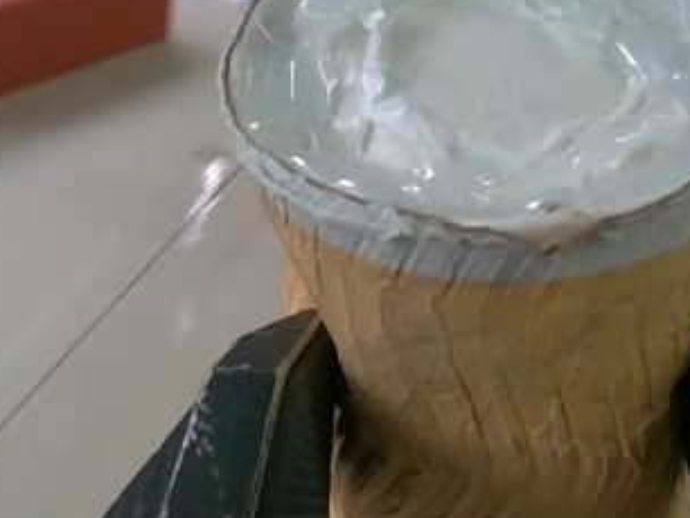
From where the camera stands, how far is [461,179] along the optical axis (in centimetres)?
7.3

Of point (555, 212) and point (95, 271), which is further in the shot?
point (95, 271)

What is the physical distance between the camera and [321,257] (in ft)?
0.260

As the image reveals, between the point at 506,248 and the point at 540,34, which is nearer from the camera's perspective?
the point at 506,248

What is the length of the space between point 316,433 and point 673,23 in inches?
2.10

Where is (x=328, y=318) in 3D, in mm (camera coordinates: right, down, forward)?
(-1, 6, 84)

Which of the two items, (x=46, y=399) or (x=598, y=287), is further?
(x=46, y=399)

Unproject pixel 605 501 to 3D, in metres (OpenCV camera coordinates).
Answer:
(0.026, 0.024, 0.085)

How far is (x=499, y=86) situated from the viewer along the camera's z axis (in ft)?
0.274

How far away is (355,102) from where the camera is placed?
0.084 meters

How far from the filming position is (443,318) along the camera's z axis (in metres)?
0.073

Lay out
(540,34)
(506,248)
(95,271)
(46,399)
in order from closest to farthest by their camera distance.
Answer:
(506,248) → (540,34) → (46,399) → (95,271)

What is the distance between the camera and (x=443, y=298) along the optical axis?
0.072m

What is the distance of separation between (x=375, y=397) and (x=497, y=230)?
0.023 metres

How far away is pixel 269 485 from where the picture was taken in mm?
67

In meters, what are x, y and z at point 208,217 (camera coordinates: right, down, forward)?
(-0.065, -0.020, 0.439)

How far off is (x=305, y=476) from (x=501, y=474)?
0.062 feet

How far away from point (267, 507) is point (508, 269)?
0.084 feet

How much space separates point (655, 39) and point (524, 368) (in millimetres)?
36

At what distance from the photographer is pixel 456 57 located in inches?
3.45

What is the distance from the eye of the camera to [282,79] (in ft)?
0.286

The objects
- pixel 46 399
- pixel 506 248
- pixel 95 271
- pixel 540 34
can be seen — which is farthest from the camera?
pixel 95 271
